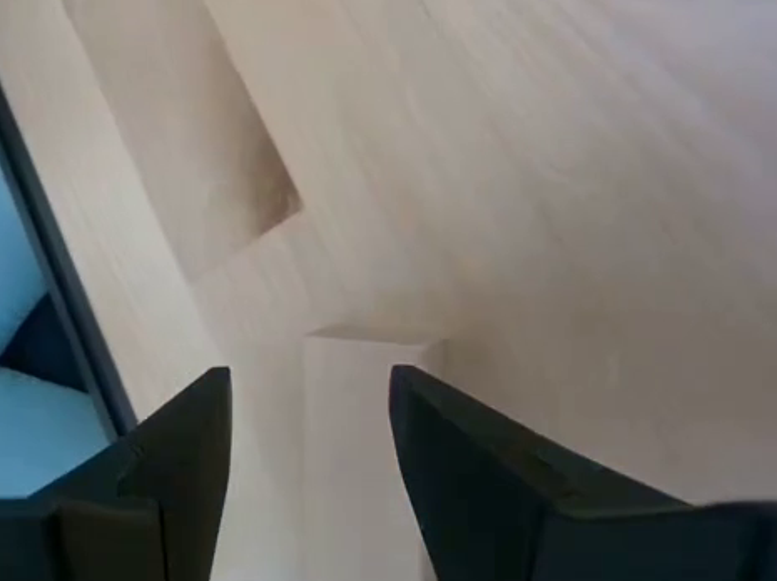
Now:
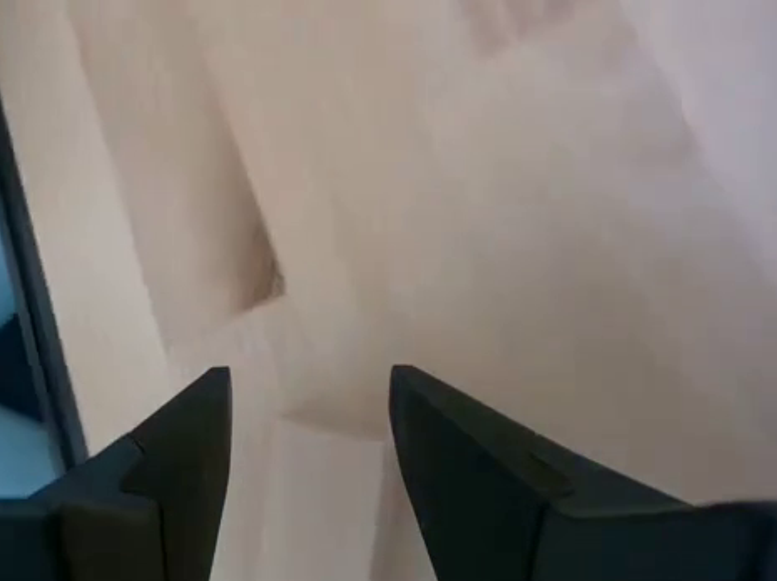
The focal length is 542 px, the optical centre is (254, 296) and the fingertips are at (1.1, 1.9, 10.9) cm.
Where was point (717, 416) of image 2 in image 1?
out of view
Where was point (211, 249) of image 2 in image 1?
[220, 175]
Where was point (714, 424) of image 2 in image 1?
out of view
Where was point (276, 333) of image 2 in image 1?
[296, 250]
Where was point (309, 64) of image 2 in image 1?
out of view
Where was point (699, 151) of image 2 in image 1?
out of view
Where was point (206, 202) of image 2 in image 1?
[209, 128]
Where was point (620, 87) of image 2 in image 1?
out of view
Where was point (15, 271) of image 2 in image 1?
[38, 244]
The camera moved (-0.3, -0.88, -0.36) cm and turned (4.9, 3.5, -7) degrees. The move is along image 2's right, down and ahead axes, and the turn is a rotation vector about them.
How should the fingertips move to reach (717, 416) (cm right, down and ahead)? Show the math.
Same point in image 1: out of view, so can't triangulate
Depth by eye: about 10.0 cm
Right of the camera: about 8.7 cm
Down from the camera: about 2.2 cm
Offset = (right, down, depth) - fingertips = (8.7, 2.2, 10.0) - (1.1, 1.9, 10.9) = (7.6, 0.3, -0.9) cm
Between the fingers? no
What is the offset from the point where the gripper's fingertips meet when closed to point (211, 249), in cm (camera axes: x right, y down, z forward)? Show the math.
Same point in image 1: (220, 175)
Lens distortion: small
Without the rotation = (220, 175) rotated by (-4.9, -3.5, 7) degrees = (200, 217)
Shift in y = 217 - 249 = -32 px
Pixels from centre = 217 - 296 = -79 px
Depth = (focal length * move down - pixels from centre * move ahead) / shift = (542 * (-0.88) - (-79) * (-0.36)) / (-32) = (-476.96 - 28.44) / (-32) = -505.4 / (-32) = 15.8 cm
Right of the camera = (x - centre x) * depth / focal length = (211 - 254) * 15.8 / 542 = -1.3 cm
Down from the camera = (y - centre y) * depth / focal length = (249 - 296) * 15.8 / 542 = -1.4 cm
Offset = (right, down, depth) - fingertips = (-1.3, -1.4, 15.8) - (1.1, 1.9, 10.9) = (-2.4, -3.3, 4.9) cm
Between the fingers? no
